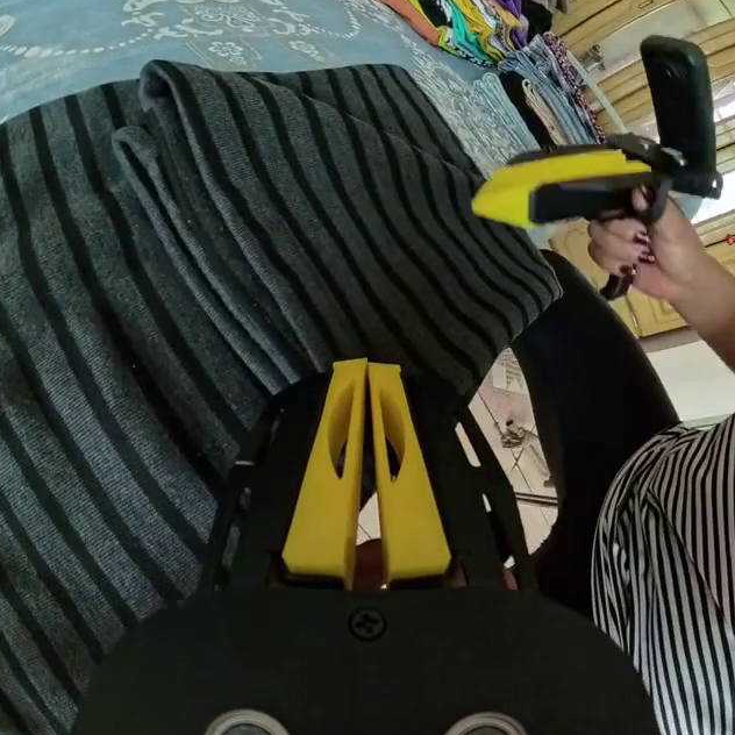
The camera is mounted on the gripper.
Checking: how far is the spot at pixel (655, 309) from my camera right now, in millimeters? I'd say 1304 mm.
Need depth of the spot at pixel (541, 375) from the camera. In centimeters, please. 46.6 cm from the camera.
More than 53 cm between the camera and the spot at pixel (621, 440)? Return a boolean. False
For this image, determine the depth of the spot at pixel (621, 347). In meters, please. 0.382 m from the camera.
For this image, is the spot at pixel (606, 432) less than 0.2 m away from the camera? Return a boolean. False
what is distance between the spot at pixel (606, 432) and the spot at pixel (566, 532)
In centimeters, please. Approximately 13.7 cm.
